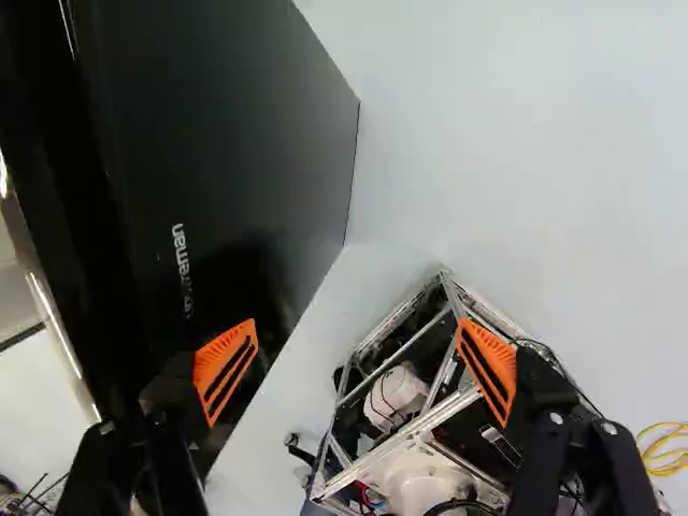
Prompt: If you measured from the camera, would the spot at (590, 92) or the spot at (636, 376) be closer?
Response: the spot at (590, 92)

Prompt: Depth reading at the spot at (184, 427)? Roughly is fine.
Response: 0.11 m

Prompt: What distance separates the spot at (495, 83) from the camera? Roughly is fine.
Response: 0.69 m

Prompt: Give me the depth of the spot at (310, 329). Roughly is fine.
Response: 1.10 m

